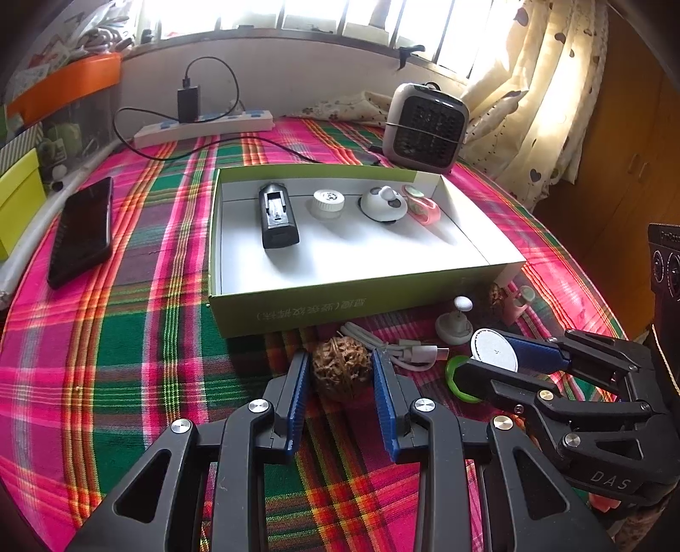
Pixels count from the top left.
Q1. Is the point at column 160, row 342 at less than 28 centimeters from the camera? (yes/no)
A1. Yes

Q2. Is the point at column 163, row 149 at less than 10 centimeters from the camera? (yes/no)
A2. No

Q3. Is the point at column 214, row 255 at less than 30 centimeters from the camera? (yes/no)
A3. Yes

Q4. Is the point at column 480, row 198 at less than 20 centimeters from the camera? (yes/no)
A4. No

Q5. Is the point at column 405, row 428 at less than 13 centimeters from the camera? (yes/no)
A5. Yes

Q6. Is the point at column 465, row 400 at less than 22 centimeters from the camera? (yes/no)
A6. Yes

